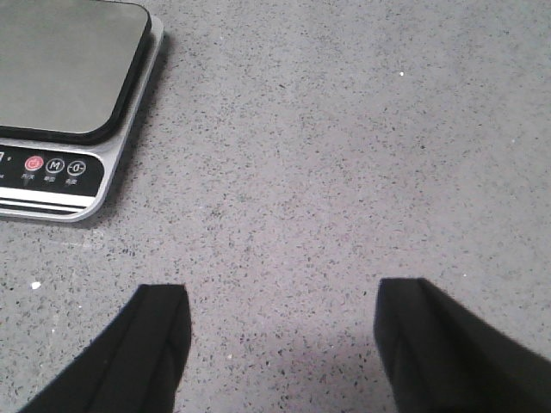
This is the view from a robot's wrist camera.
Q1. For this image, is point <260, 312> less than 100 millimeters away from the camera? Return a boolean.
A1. false

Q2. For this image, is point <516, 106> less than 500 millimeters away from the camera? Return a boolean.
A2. true

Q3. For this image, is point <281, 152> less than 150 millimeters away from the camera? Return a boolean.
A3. false

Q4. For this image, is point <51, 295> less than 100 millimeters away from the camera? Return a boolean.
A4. false

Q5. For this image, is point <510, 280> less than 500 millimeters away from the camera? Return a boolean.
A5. true

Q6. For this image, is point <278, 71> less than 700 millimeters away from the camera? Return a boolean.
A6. true

